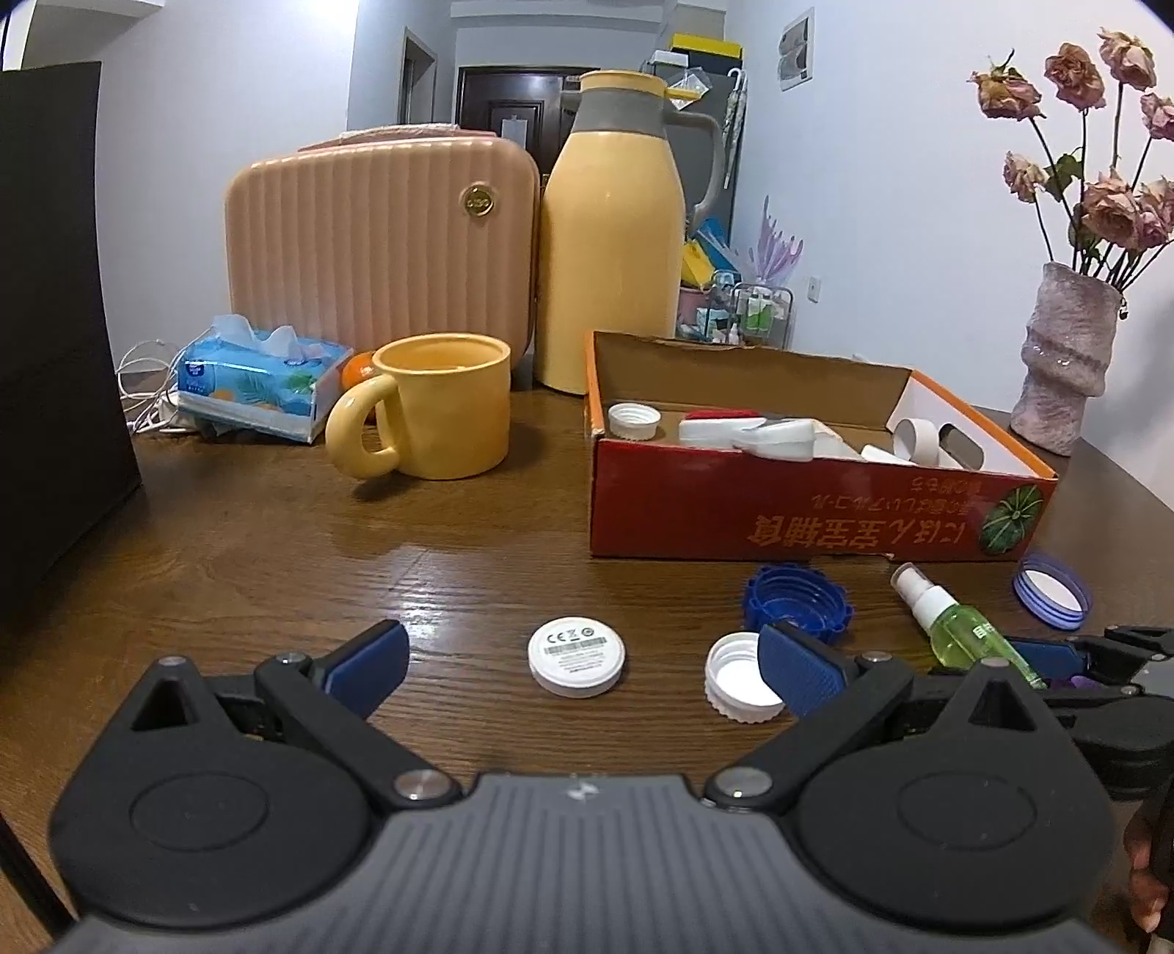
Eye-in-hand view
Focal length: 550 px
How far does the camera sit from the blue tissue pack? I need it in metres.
0.367
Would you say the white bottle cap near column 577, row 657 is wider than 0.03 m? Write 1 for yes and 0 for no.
1
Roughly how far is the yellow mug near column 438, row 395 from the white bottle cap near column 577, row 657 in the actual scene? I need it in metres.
0.188
